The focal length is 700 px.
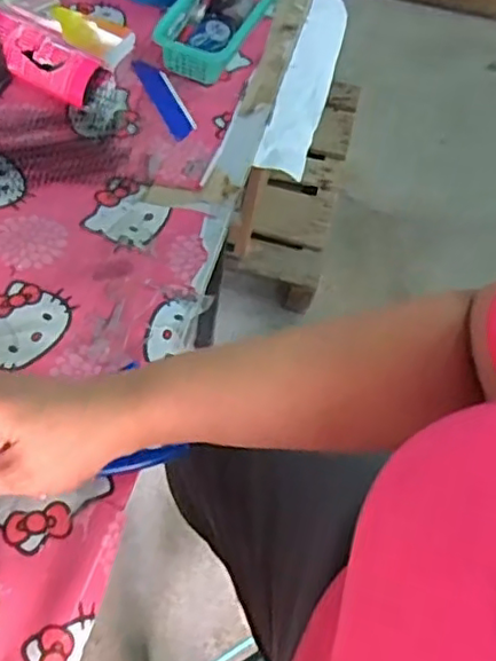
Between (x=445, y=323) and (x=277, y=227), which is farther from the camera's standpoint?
(x=277, y=227)

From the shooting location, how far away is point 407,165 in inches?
66.16

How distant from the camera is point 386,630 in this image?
27.7 centimetres

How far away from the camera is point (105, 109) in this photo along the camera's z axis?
0.687 metres

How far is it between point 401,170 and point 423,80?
1.199 ft

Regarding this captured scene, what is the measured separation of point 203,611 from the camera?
1153 mm

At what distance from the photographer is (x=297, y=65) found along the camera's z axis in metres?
1.240

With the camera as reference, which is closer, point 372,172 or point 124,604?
point 124,604

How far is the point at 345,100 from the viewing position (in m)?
1.666

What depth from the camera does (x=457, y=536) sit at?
0.864ft

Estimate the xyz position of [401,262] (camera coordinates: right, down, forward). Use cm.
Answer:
(33.6, -15.1, 154.8)

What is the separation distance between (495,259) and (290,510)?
123.3 cm

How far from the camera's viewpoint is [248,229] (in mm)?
1414

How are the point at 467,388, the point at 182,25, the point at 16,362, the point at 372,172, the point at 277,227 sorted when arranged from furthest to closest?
the point at 372,172
the point at 277,227
the point at 182,25
the point at 16,362
the point at 467,388

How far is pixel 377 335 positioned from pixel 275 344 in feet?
0.192

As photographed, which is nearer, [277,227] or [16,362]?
[16,362]

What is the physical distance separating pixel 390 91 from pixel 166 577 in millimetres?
1309

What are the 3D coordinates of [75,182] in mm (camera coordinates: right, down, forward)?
(-167, -142, 651)

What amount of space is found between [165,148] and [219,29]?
0.193 m

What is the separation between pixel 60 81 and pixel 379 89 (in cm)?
126.1

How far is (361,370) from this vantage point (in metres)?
0.400

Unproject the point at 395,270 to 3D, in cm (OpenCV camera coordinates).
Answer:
(31.4, -13.0, 150.7)

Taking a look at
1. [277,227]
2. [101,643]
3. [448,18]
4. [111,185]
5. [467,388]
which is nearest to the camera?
[467,388]
